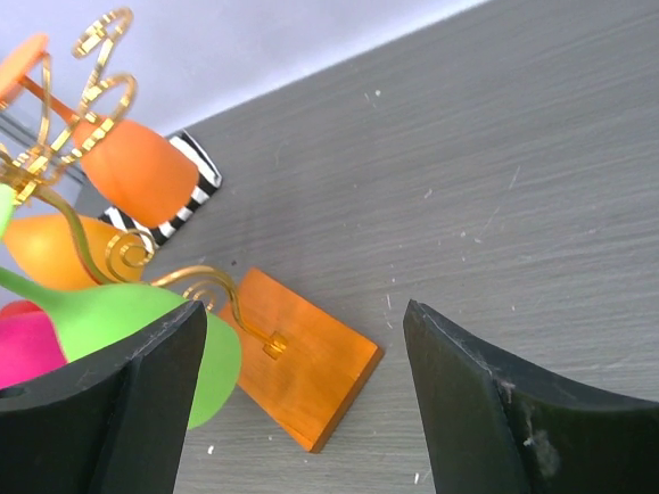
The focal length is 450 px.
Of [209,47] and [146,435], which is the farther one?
[209,47]

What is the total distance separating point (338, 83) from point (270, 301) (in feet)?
1.24

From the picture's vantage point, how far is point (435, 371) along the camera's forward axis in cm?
11.6

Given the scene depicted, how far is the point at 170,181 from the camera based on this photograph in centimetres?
40.6

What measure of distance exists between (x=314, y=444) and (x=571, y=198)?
1.114 ft

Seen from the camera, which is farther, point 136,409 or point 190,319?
point 190,319

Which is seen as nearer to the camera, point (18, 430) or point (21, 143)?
point (18, 430)

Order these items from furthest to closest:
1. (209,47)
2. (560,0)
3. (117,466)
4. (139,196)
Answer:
(209,47)
(560,0)
(139,196)
(117,466)

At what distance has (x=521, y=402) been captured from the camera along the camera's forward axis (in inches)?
2.73

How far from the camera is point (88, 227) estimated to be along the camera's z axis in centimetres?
39.4

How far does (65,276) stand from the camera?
14.54 inches

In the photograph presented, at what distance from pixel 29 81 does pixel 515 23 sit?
0.56 meters

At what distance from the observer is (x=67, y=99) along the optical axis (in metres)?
0.85

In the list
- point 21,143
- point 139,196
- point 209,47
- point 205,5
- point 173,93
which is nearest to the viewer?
point 139,196

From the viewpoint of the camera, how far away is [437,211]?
50.2 centimetres

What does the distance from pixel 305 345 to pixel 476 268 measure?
191 mm

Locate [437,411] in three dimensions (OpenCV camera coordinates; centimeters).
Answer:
(2.8, 4.2, 11.4)

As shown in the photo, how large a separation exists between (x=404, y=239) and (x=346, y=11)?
0.40 m

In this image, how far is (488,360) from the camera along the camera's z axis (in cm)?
9.4

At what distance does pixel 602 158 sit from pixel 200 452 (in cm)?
51.9

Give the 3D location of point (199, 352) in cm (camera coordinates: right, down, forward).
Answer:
(-4.2, 3.4, 14.3)

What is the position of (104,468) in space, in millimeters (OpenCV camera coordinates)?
(-40, 39, 76)

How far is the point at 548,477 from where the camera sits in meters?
0.06
